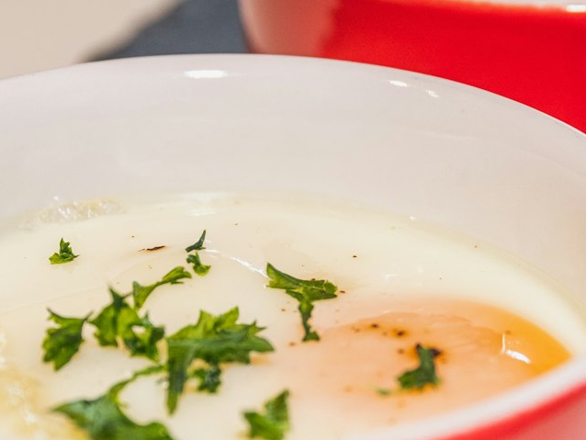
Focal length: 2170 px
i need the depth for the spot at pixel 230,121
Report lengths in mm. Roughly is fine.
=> Relative to the camera, the spot at pixel 230,121 sits at a depth of 270 mm.
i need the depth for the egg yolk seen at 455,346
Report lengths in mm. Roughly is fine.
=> Relative to the camera, the egg yolk seen at 455,346 sits at a depth of 237 mm.
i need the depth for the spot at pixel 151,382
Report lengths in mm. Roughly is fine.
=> Relative to the camera, the spot at pixel 151,382 sits at a depth of 231 mm.
